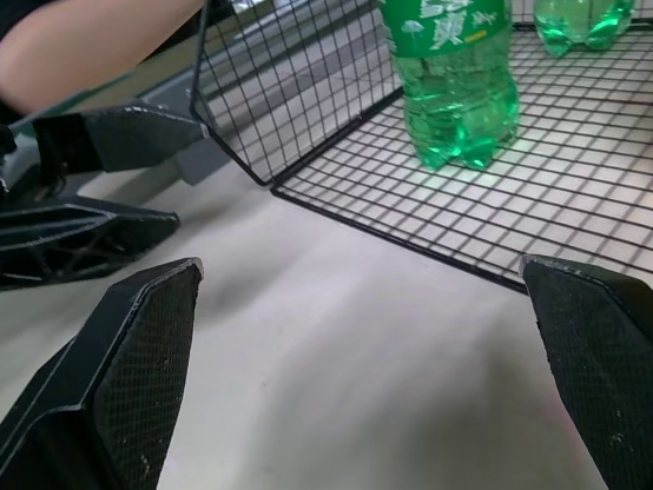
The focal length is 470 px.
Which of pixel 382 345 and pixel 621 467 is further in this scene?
pixel 382 345

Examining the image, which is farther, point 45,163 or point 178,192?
point 178,192

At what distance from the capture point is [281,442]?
6.45 inches

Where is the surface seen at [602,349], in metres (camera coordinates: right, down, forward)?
(0.044, 0.017, 0.074)

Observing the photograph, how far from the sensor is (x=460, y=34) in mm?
213

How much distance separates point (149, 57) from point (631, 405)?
1.261 ft

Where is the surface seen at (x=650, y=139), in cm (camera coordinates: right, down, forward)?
(16.2, -5.3, 23.4)

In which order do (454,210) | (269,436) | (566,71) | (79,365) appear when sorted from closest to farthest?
1. (79,365)
2. (269,436)
3. (454,210)
4. (566,71)

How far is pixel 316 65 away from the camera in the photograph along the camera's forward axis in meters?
0.404

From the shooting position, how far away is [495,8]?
0.214 meters

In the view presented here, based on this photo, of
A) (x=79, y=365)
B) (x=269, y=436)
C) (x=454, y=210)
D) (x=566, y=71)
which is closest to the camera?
(x=79, y=365)

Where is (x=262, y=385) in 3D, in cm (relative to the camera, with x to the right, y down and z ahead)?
(-2.6, 5.7, 18.6)

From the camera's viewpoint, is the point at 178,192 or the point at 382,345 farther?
the point at 178,192

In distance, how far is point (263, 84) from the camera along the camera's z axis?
1.217 ft

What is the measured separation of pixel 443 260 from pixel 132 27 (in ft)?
0.940

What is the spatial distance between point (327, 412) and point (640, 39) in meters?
0.326

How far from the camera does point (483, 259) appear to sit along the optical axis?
204mm

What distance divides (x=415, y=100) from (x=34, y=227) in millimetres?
187

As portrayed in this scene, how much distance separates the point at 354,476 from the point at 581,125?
22.6cm

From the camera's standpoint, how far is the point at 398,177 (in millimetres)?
278

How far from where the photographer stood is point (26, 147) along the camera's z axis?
8.01 inches

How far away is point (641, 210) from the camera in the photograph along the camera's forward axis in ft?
0.654
